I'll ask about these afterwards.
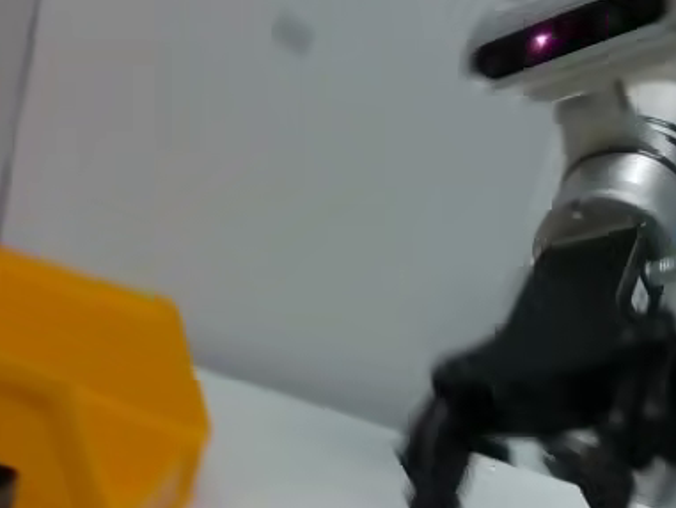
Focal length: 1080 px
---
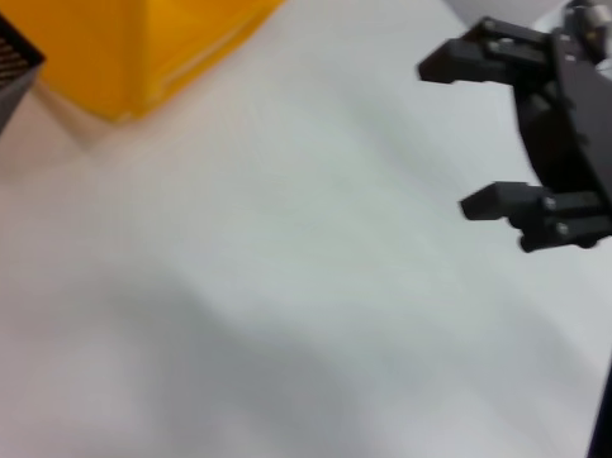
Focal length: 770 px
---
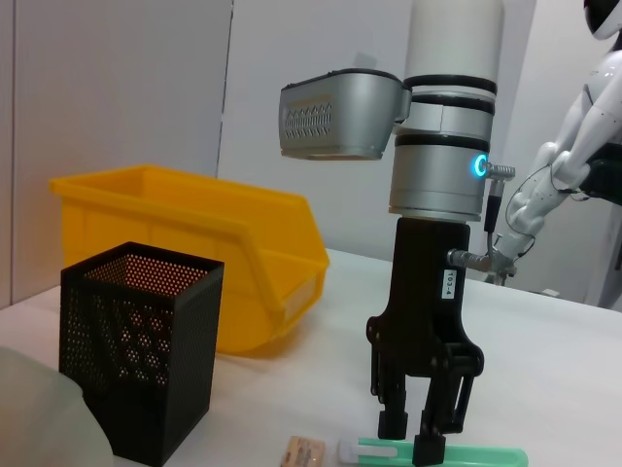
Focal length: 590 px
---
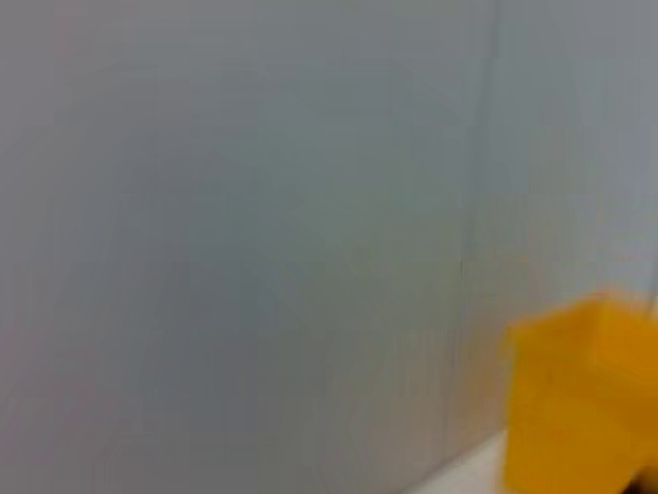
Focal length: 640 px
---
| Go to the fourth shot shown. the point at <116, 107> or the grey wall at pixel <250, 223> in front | The point at <116, 107>. |
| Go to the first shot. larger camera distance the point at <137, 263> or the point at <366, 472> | The point at <137, 263>. |
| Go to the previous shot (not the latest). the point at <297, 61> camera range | 85 centimeters. |
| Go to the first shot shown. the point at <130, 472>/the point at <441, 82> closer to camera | The point at <130, 472>. |
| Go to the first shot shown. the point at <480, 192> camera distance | 84 centimeters. |
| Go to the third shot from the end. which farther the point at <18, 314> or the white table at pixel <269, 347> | The white table at pixel <269, 347>. |
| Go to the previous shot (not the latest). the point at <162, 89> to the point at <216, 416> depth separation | 29 centimeters. |
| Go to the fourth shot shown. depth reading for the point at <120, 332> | 28 centimeters. |
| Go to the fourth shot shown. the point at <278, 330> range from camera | 35 centimeters. |
